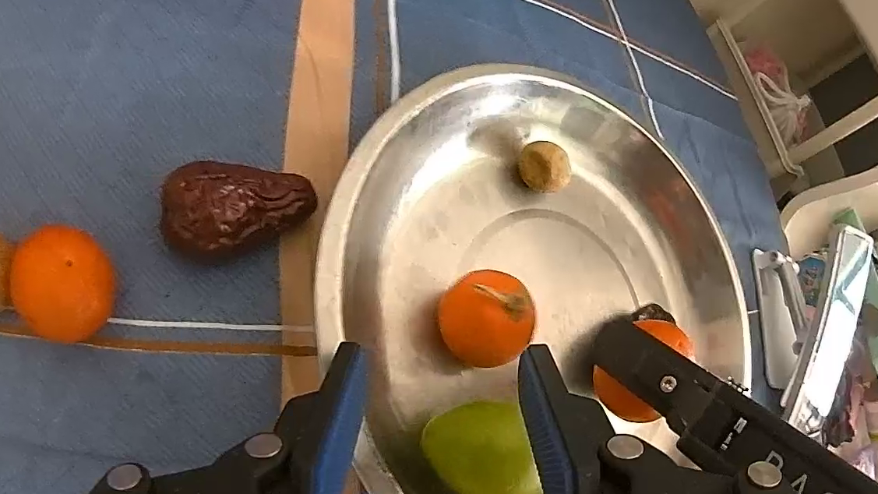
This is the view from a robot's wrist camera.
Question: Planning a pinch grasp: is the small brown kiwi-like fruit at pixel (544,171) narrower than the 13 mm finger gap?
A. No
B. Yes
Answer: A

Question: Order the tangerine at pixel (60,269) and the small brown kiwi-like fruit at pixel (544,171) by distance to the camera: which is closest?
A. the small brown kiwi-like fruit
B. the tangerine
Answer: B

